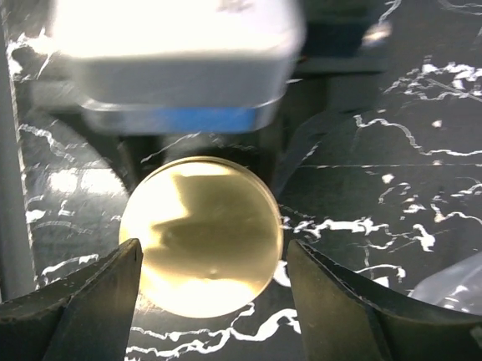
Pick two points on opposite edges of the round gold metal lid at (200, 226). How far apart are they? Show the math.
Actual size ≈ 8.3 cm
Endpoints: (173, 162), (235, 310)
Size in pixels = √((235 − 173)² + (310 − 162)²) = 160 px
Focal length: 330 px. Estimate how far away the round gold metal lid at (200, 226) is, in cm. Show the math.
Depth = focal length × actual size ÷ size in pixels = 330 × 8.3 ÷ 160 = 17.1 cm
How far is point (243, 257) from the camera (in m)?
0.164
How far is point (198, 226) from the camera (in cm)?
16.1
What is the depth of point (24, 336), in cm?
6.2
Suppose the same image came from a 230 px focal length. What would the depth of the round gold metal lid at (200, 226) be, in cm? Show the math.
Depth = focal length × actual size ÷ size in pixels = 230 × 8.3 ÷ 160 = 11.9 cm
